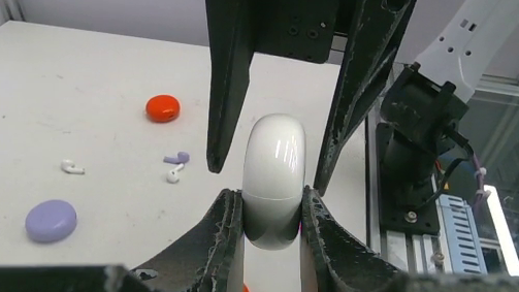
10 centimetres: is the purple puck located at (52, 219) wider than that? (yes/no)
no
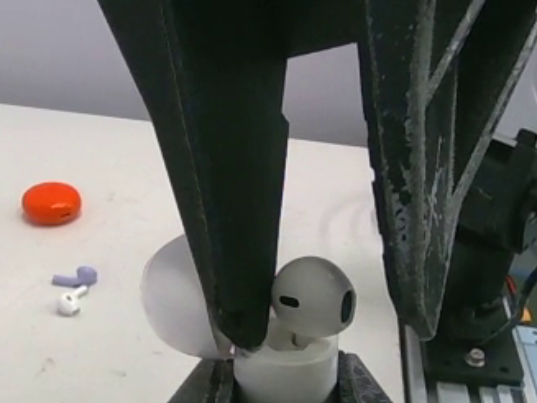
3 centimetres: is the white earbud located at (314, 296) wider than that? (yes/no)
no
